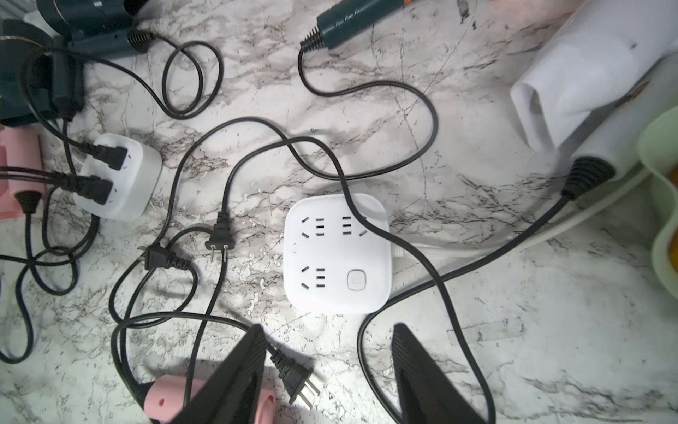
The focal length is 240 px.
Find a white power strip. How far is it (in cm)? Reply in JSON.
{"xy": [335, 253], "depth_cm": 21.3}
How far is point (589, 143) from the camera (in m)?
0.186
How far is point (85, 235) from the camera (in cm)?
32.6
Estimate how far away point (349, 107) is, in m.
0.273
